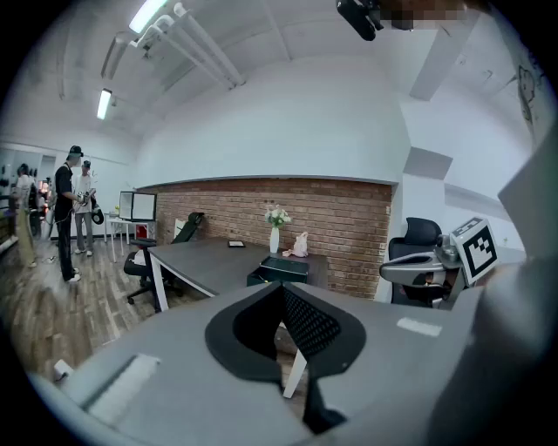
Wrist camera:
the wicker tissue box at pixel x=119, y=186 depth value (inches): no wicker tissue box in this image
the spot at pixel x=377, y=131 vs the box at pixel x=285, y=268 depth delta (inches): 6.9
